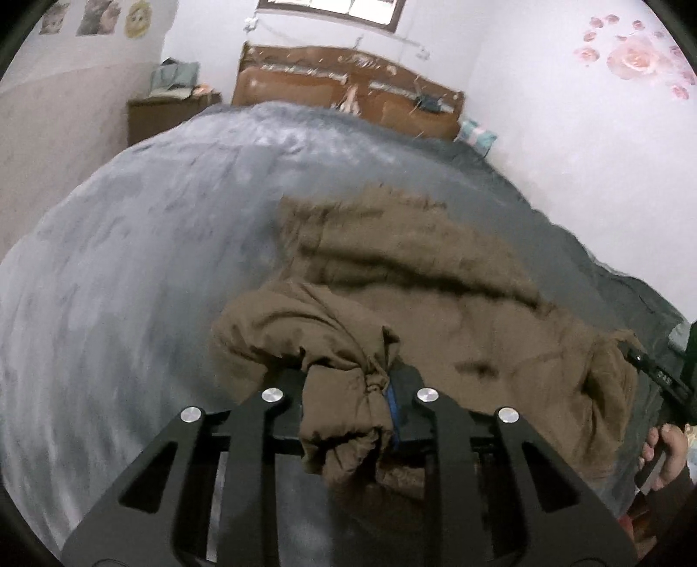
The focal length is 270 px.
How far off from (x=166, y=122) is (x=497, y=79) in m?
2.347

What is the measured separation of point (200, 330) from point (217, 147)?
26.51 inches

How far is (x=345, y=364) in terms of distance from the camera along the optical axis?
0.091m

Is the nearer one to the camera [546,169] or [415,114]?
[546,169]

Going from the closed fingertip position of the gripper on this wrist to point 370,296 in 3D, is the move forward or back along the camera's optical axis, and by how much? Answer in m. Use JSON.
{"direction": "forward", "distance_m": 0.181}

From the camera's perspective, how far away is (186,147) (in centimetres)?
62.1

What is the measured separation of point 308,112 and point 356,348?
5.295ft

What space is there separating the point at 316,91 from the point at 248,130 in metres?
0.938

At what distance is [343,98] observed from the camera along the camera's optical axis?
160.9 cm

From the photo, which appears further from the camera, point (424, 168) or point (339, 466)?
point (424, 168)

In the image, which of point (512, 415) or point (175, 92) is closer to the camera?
point (512, 415)

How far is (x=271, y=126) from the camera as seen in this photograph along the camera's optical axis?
1094 millimetres

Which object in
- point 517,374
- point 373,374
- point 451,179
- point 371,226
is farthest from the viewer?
point 451,179

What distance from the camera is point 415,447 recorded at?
6.3 cm

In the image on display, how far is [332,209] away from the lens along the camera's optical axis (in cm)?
37.3

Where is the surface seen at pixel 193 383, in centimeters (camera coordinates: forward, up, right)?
(18.6, -8.7, -13.3)

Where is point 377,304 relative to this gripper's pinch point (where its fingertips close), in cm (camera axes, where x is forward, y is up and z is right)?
(17.2, 0.7, 3.2)

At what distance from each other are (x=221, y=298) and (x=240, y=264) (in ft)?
0.207

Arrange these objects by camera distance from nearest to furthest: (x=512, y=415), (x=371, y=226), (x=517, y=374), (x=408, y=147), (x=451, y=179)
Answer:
(x=512, y=415) → (x=517, y=374) → (x=371, y=226) → (x=451, y=179) → (x=408, y=147)

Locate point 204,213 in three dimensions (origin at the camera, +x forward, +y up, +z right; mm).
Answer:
(392, 110, -243)

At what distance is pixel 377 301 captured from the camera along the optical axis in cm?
30.7

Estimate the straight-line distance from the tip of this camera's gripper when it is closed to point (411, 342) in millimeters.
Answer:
153

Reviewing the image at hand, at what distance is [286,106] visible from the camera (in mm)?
1327

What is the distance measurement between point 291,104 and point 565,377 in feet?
6.239

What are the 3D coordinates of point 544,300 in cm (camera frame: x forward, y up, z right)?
(39.1, -3.8, 35.2)

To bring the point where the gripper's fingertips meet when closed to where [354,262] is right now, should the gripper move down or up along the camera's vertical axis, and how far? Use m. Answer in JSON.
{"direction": "up", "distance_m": 0.056}

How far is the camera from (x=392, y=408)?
0.249ft
